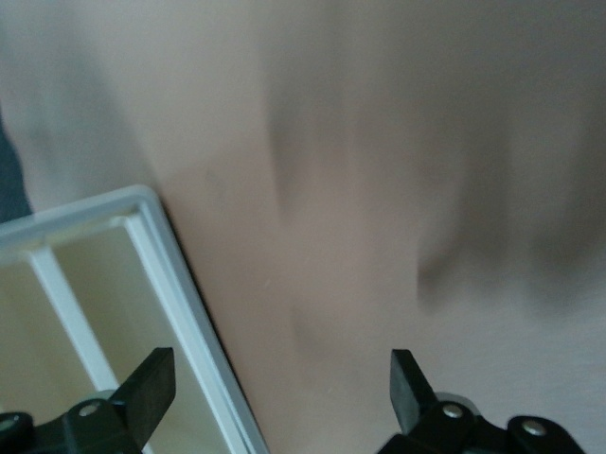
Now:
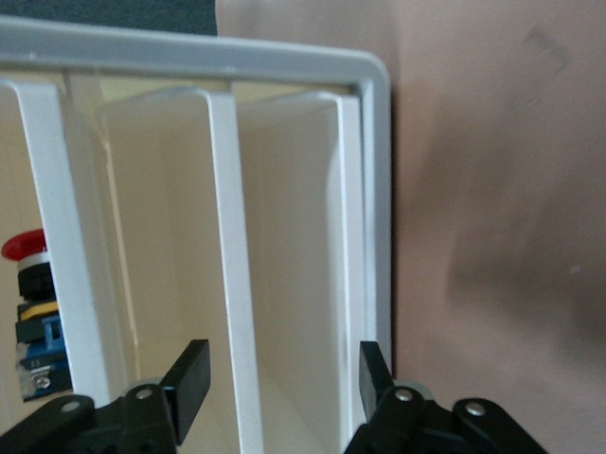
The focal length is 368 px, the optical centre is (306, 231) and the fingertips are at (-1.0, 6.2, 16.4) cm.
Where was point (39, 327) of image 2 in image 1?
out of view
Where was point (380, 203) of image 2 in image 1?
[180, 273]
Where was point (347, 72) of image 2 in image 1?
[125, 202]
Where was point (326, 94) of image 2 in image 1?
[116, 218]
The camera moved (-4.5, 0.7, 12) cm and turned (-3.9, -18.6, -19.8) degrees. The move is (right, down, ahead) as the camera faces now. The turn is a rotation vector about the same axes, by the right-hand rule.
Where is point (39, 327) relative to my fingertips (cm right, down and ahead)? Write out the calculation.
Same point in image 1: out of view, so can't triangulate
Estimated depth ~ 16.1 cm
Right of the camera ~ -11.8 cm
Down from the camera ~ 4.3 cm
Offset = (right, down, depth) - fingertips = (-11.8, 4.3, 16.1) - (-1.0, 6.2, 16.4) = (-10.8, -1.9, -0.3) cm
Between the fingers? no
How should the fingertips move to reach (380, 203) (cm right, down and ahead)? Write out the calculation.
Same point in image 1: (180, 273)
Lens distortion: small
Without the rotation = (180, 273) rotated by (3.9, 18.6, 19.8) degrees = (300, 224)
Shift in x = 300 - 380 = -80 px
Pixels from centre = 300 - 306 = -6 px
Depth = (focal length * move right - pixels from centre * move ahead) / shift = (368 * (-4.5) - (-6) * 12) / (-80) = (-1656 - (-72)) / (-80) = -1584 / (-80) = 19.8 cm
Right of the camera = (x - centre x) * depth / focal length = (380 - 306) * 19.8 / 368 = 4.0 cm
Down from the camera = (y - centre y) * depth / focal length = (203 - 231) * 19.8 / 368 = -1.5 cm
Offset = (right, down, depth) - fingertips = (4.0, -1.5, 19.8) - (-1.0, 6.2, 16.4) = (5.0, -7.7, 3.4) cm
Between the fingers? no
